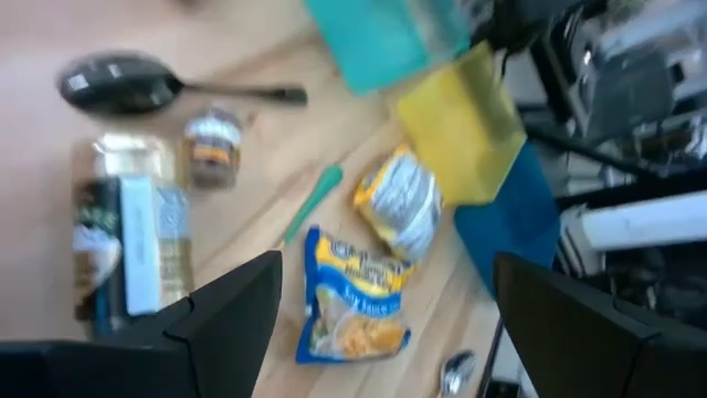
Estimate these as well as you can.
### In the direction the fingers point, how far is the black spoon ahead of the jaws? No need to be exact. Reply in plain English.
To be level with the black spoon, the gripper must still advance 154 mm.

### The can, left or right of the fingertips, and how much? No need to be exact. Reply in plain English.
The left-right offset of the can with respect to the end effector is 130 mm left.

### to get to the small brown-lidded jar, which way does the gripper go and how far on each axis
No need to be exact. Reply in plain English.
The arm brings its fingertips to the small brown-lidded jar by translating the gripper 110 mm left, 11 mm up and 148 mm forward.

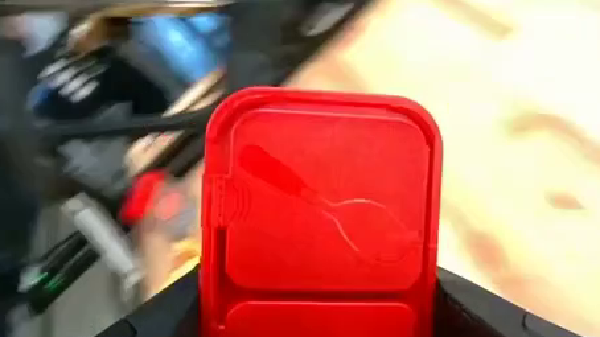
### to get to the red-lidded food cup, which way does the gripper go and how far on each axis
No need to be exact. Reply in plain English.
The arm brings its fingertips to the red-lidded food cup by translating the gripper 2 mm left, 14 mm up and 20 mm back.

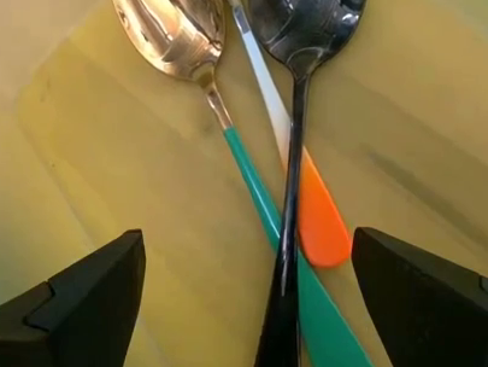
### to get to the spoons at (283, 112), which way does the gripper go and how far on each axis
No need to be exact. Reply in plain English.
The arm brings its fingertips to the spoons at (283, 112) by translating the gripper 13 mm right, 28 mm up and 56 mm forward.

